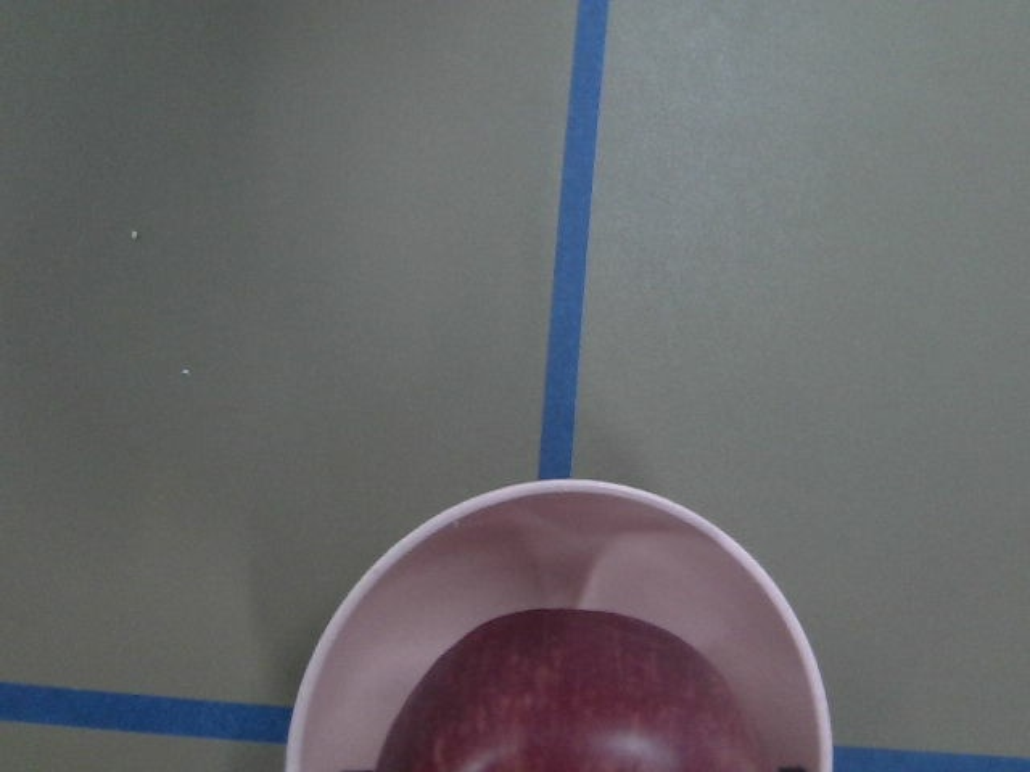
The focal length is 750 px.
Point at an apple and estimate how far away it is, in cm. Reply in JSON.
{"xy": [544, 690], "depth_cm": 15.2}
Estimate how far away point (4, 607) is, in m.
0.205
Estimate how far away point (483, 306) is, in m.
0.230
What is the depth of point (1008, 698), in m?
0.232
